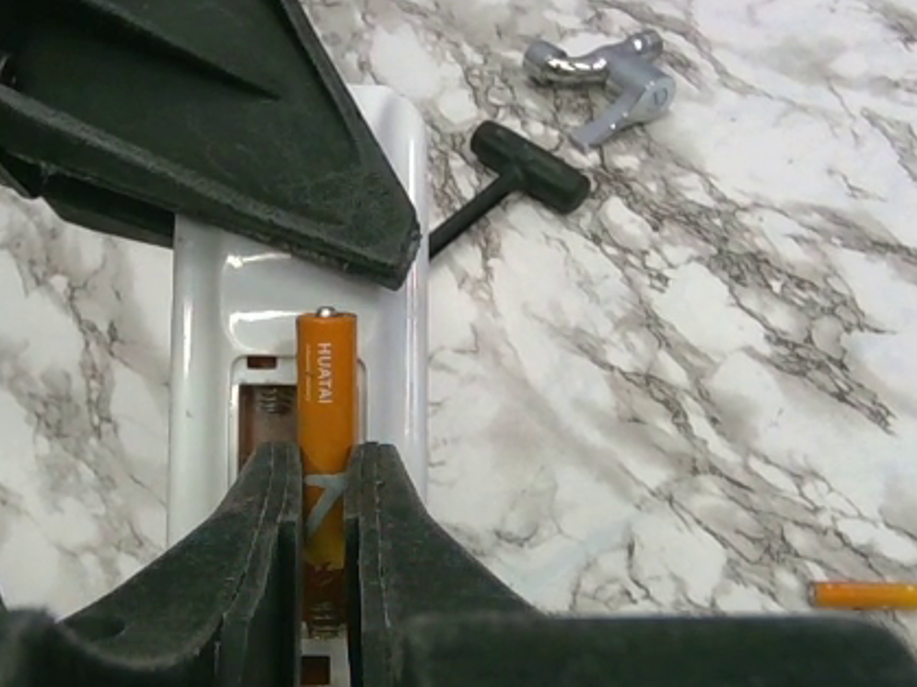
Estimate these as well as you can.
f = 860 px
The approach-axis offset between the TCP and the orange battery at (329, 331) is 0.011 m.
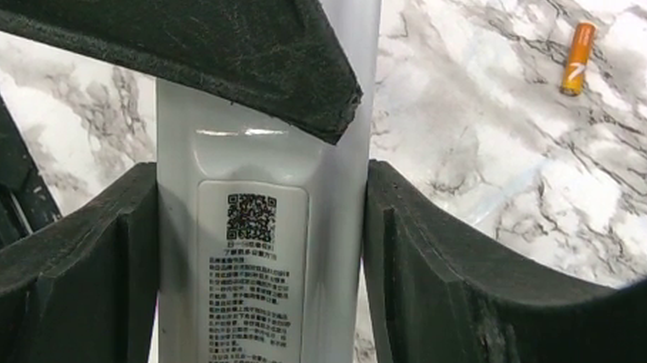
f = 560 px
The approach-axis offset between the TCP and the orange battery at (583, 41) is 0.149 m.
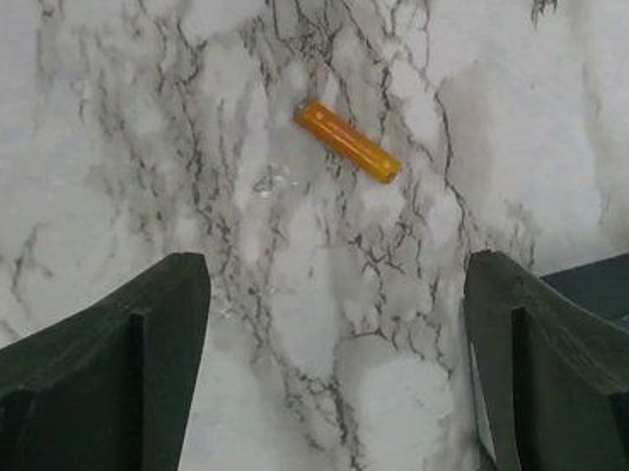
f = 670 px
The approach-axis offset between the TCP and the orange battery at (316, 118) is 0.083 m.
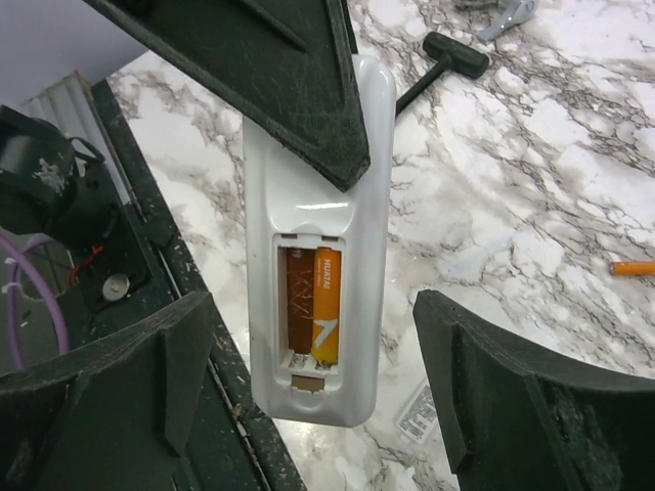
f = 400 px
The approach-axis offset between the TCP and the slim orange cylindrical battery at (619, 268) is 0.100 m.
